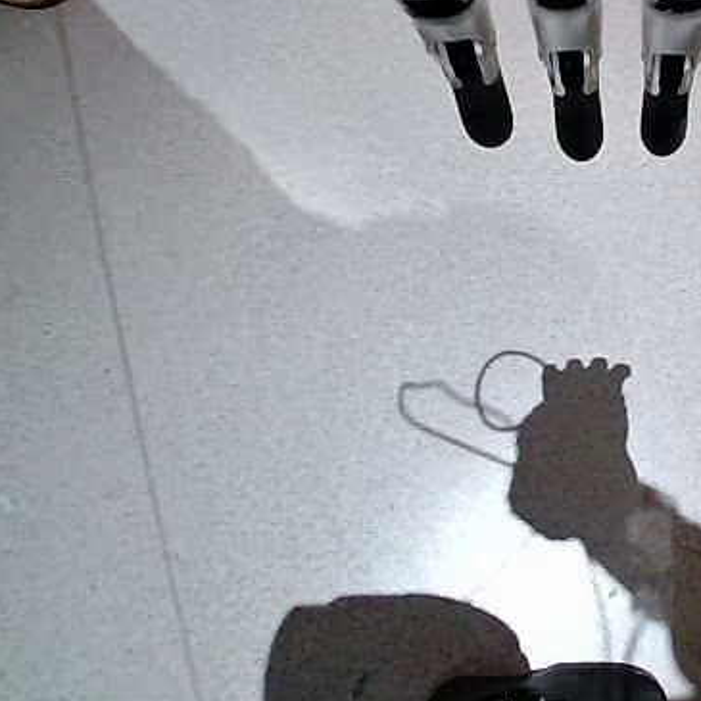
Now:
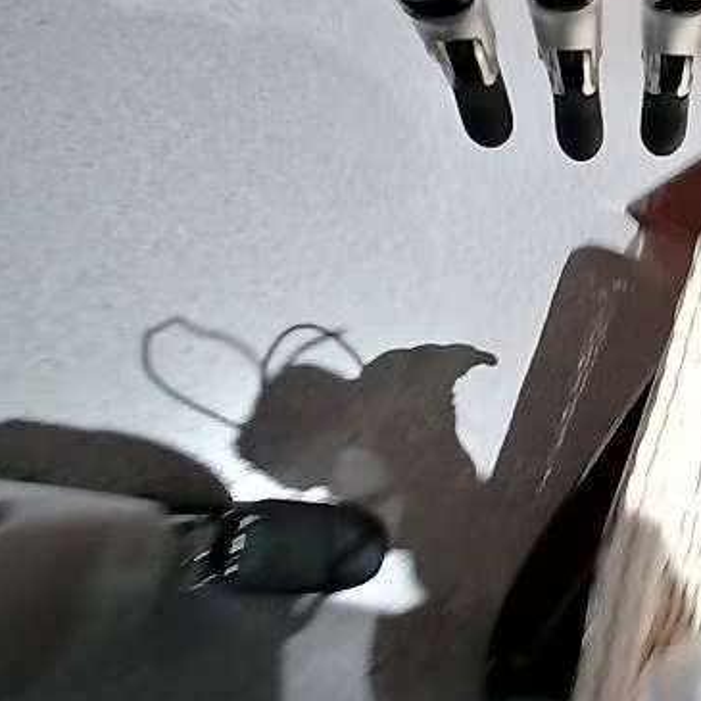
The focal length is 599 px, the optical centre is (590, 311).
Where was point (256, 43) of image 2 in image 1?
[446, 234]
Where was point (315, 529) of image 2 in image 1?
[598, 695]
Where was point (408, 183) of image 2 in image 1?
[599, 325]
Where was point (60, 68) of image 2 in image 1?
[305, 306]
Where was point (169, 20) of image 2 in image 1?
[376, 236]
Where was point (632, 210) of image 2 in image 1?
out of view
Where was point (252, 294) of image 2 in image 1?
[493, 470]
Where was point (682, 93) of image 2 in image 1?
on the gripper
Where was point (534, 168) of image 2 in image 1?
out of view
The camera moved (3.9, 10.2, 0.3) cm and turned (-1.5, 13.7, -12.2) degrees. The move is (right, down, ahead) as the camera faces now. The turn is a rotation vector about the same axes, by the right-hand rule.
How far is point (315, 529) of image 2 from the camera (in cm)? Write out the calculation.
In image 1: (598, 695)
Lens distortion: small
Without the rotation = (598, 695) rotated by (1.5, -13.7, 12.2) degrees = (371, 666)
Parallax in y = 666 - 529 = 137 px
Pixels from centre = 666 - 311 = 355 px
Depth = (focal length * move down - pixels from centre * move ahead) / parallax = (599 * 10.2 - 355 * 0.3) / 137 = (6109.8 - 106.5) / 137 = 6003.3 / 137 = 43.8 cm
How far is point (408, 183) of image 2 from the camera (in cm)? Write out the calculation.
In image 1: (599, 325)
Lens distortion: small
Without the rotation = (599, 325) rotated by (1.5, -13.7, 12.2) degrees = (453, 296)
Parallax in y = 296 - 183 = 113 px
Pixels from centre = 296 - 311 = -15 px
Depth = (focal length * move down - pixels from centre * move ahead) / parallax = (599 * 10.2 - (-15) * 0.3) / 113 = (6109.8 - (-4.5)) / 113 = 6114.3 / 113 = 54.1 cm
